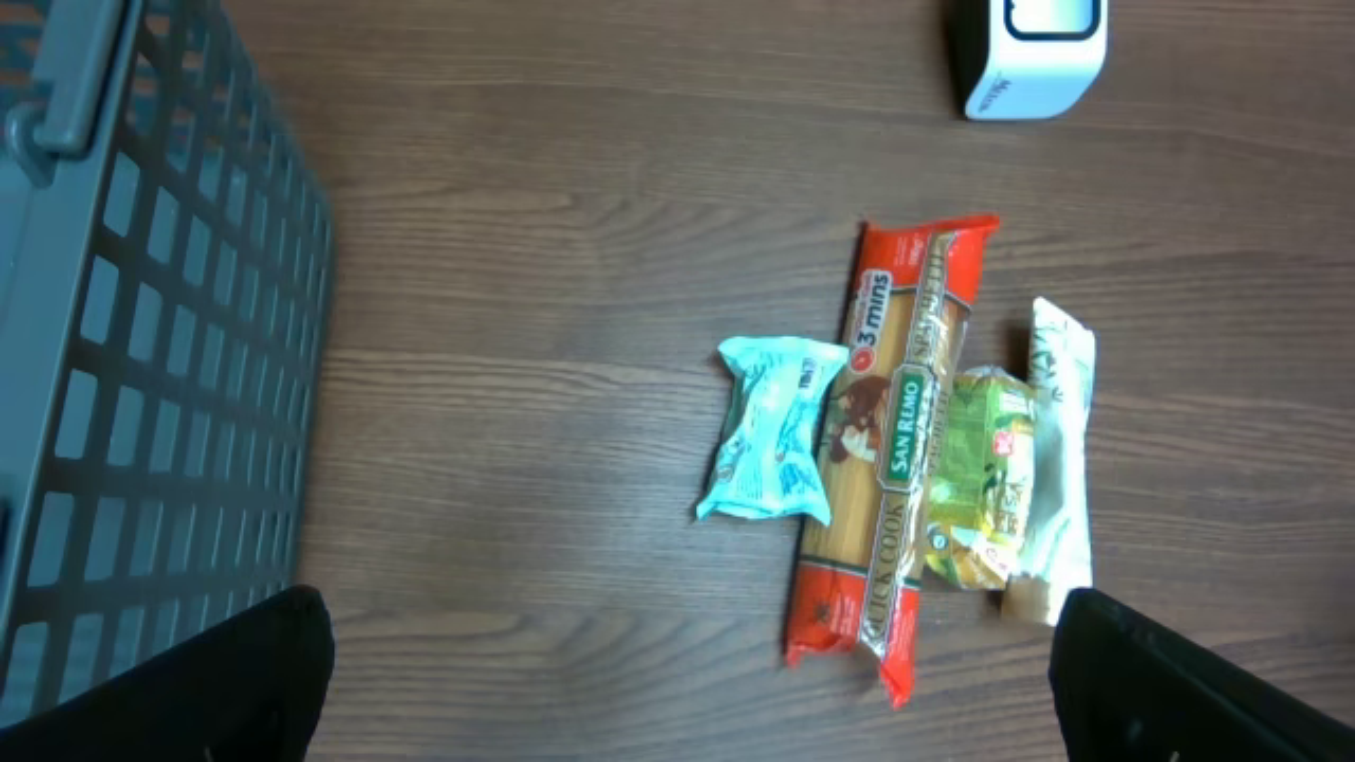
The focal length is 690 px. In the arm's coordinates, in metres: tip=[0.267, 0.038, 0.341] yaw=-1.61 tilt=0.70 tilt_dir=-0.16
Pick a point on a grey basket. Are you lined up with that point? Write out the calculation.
Grey basket: pixel (166, 250)
Spot straight below the gripper: (617, 567)
Error right in the picture ≈ -0.166 m
Error up in the picture ≈ 0.110 m
Picture right, in the arm's axes = (cos(yaw), sin(yaw)) = (cos(-1.61), sin(-1.61)) = (-0.039, -0.999)
Picture up, in the arm's axes = (-sin(yaw), cos(yaw)) = (0.999, -0.039)
Move = error right × picture right + error up × picture up = -0.166 × (-0.039, -0.999) + 0.110 × (0.999, -0.039) = (0.116, 0.162) m
Goal = tip + move = (0.267, 0.038) + (0.116, 0.162) = (0.383, 0.200) m
Length of the move = √(0.116² + 0.162²) = 0.199 m
Lined up (within 0.02 m)? 0.199 ≥ 0.02, so no
